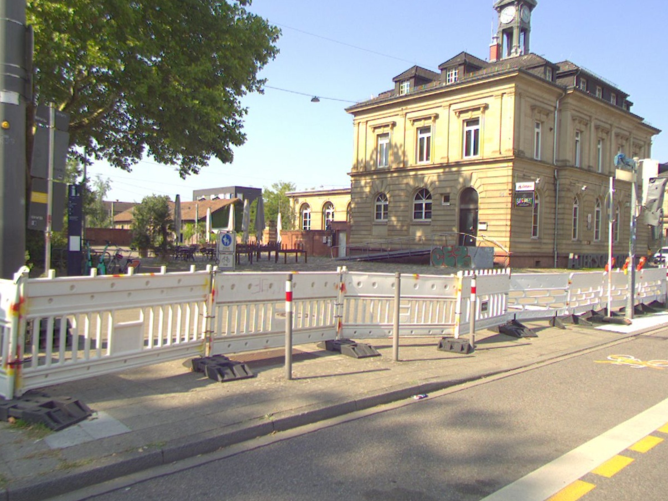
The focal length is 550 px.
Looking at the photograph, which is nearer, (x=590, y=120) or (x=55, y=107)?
(x=55, y=107)

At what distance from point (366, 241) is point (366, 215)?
1724 mm

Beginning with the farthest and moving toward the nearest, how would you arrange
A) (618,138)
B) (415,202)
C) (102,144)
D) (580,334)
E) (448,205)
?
(618,138)
(415,202)
(448,205)
(102,144)
(580,334)

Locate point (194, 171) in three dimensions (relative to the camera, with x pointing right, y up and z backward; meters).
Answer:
(-8.51, 4.62, -32.86)

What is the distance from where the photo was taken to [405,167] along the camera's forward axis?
35.5 metres

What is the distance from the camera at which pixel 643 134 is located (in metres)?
42.8

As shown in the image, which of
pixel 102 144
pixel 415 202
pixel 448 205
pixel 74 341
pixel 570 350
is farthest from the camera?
pixel 415 202

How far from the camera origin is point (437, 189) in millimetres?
33754

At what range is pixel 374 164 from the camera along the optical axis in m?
37.6

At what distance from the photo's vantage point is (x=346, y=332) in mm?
7755

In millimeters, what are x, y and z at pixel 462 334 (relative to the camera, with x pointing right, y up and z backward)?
(2143, -1361, -9418)

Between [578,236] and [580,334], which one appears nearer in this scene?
[580,334]

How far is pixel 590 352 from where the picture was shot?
8480 mm

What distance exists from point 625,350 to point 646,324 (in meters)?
3.52

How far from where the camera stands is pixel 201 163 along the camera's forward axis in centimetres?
3307

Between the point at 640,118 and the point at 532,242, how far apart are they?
1599cm

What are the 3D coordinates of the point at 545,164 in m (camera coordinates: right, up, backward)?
(12.07, 4.76, -32.55)

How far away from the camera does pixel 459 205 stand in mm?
32777

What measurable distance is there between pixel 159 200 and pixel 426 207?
34.4m

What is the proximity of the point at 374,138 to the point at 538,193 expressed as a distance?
36.2ft

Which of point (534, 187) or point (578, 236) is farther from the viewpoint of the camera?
point (578, 236)

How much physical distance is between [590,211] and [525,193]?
26.3 ft

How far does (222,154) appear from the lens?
19794 mm
